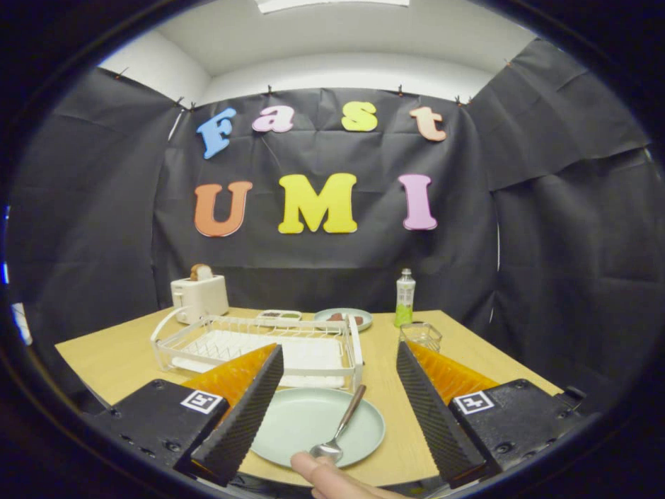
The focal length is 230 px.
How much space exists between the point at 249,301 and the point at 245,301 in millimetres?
18

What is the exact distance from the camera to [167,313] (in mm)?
661

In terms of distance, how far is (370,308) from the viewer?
3.137 ft

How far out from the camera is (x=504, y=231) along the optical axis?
87.4cm

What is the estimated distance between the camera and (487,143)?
0.891 metres

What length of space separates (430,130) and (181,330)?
4.721ft

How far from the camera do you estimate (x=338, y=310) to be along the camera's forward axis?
0.820m

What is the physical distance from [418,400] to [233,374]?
9.9 centimetres

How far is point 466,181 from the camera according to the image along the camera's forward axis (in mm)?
984

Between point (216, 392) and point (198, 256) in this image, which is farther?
point (198, 256)

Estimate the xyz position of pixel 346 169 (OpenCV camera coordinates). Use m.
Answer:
(0.060, -0.426, 0.999)

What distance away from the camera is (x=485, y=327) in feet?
2.994

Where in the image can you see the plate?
[302, 427]

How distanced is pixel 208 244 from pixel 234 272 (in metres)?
0.205

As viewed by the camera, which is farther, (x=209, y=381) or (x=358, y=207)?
(x=358, y=207)

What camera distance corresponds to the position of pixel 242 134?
99.0cm

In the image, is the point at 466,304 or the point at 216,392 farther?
the point at 466,304

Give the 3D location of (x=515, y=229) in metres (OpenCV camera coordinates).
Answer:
(0.836, -0.115, 0.793)
